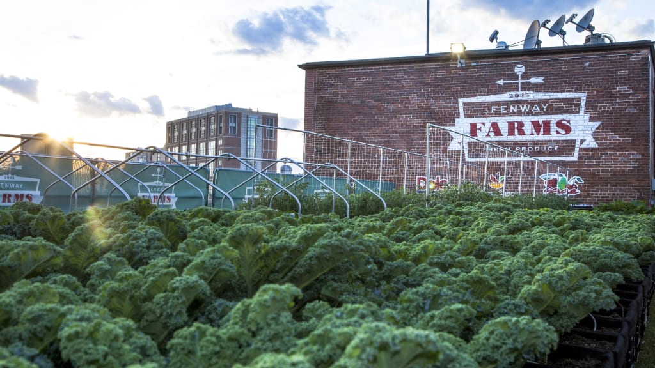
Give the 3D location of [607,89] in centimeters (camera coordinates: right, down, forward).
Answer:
(864, -292, 1727)

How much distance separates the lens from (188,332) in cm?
122

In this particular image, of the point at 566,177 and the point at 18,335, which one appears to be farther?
the point at 566,177

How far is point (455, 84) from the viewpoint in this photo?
1897 centimetres

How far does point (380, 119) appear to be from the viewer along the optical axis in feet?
65.5

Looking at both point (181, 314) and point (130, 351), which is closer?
point (130, 351)

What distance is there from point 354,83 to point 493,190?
8.42 metres

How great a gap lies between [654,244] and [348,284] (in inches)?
131

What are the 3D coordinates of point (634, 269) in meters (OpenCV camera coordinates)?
(1.72, 0.48, 3.15)

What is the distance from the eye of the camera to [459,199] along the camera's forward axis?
10070 millimetres

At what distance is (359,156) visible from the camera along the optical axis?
63.7ft

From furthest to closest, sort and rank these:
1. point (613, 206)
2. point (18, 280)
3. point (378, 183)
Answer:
point (378, 183)
point (613, 206)
point (18, 280)

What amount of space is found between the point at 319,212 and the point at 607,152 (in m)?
11.7

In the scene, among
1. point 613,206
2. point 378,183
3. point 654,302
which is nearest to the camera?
point 654,302

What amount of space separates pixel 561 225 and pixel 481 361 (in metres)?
4.25

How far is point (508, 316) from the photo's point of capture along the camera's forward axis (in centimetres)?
163

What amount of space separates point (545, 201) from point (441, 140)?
6.29 metres

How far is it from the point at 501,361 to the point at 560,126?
58.1 feet

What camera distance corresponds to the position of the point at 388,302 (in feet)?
5.94

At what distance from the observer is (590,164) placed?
17.4 metres

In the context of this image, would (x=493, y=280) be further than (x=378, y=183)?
No

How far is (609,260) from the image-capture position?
2988 millimetres

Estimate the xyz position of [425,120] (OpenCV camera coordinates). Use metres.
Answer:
(3.35, -2.19, 19.27)
